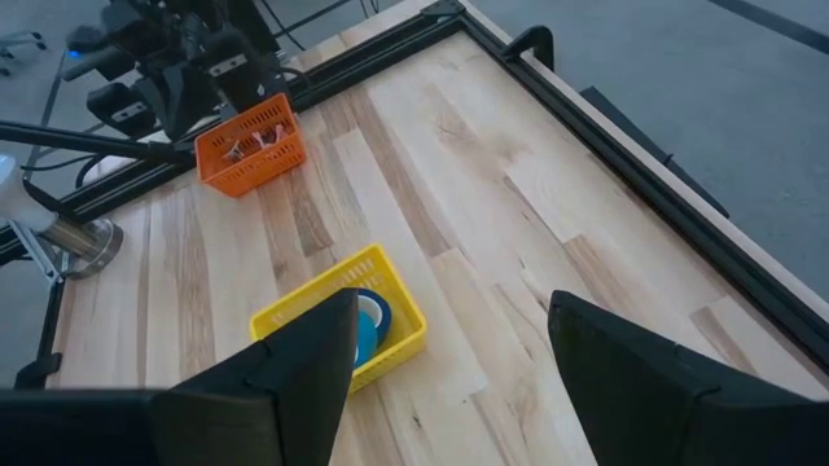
(1) remaining end effector advance to the yellow basket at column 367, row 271?
Solution: 11.9 inches in the pointing direction.
(2) Do we move right or left to line up with the yellow basket?
Solution: My answer: left.
